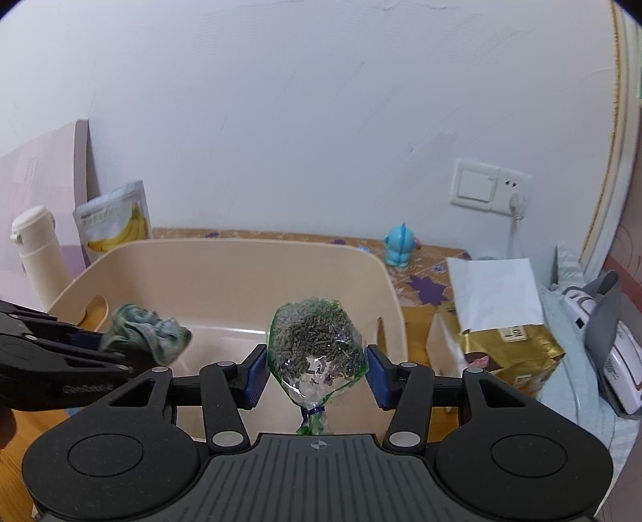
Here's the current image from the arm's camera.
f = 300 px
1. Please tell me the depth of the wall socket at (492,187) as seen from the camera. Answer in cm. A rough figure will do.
46 centimeters
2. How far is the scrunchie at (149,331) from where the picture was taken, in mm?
187 millimeters
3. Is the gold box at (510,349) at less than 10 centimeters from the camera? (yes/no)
no
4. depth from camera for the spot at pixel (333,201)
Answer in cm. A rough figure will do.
53 centimeters
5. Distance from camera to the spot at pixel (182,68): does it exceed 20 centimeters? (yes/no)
yes
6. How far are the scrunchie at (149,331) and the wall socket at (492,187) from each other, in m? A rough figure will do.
0.56 meters
